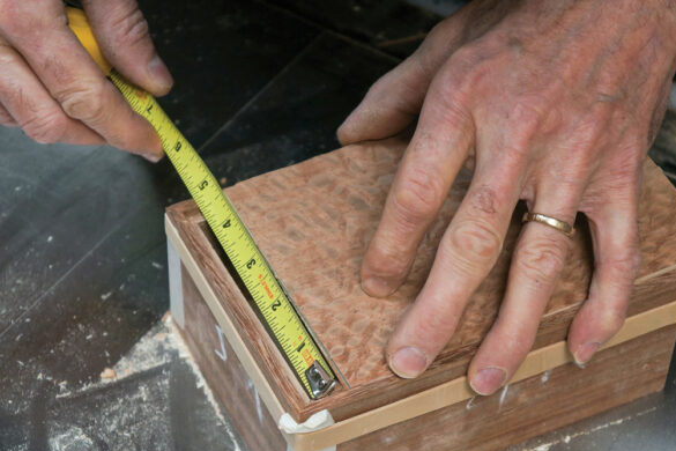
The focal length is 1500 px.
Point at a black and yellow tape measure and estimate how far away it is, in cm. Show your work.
Location: (225, 229)
Opposite edges: (69, 7), (329, 389)
Size in the image = sqrt((329 - 69)^2 + (389 - 7)^2) = 462 px
Real size: about 20.5 cm
Depth = focal length * real size / size in the image = 1500 * 20.5 / 462 = 66.6 cm
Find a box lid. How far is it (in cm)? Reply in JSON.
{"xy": [354, 320], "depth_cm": 64.6}
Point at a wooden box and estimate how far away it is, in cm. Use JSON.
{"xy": [359, 330], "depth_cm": 64.5}
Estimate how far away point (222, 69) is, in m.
0.899
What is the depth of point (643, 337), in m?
0.705
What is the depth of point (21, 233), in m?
0.792
